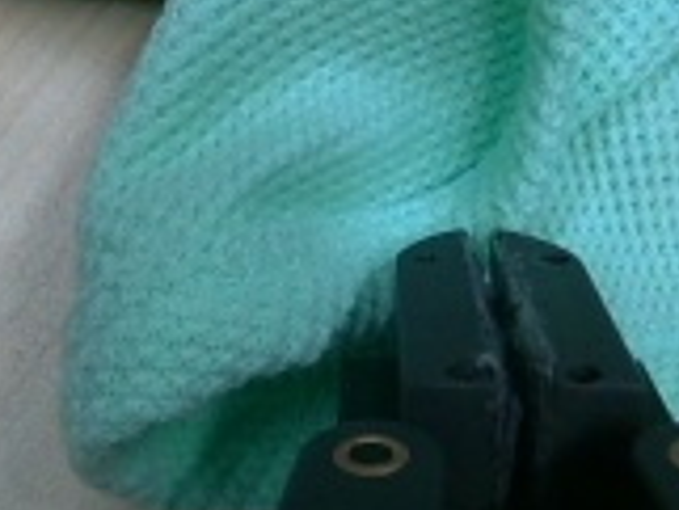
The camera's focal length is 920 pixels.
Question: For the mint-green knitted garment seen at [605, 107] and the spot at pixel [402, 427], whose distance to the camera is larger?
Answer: mint-green knitted garment seen at [605, 107]

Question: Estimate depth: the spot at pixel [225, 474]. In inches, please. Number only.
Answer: 3.6

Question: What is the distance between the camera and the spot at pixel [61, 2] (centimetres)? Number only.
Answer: 12.7

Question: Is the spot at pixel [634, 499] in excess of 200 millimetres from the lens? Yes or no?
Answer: No

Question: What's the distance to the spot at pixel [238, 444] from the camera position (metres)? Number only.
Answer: 0.091

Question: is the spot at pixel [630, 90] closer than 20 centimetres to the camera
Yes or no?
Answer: Yes

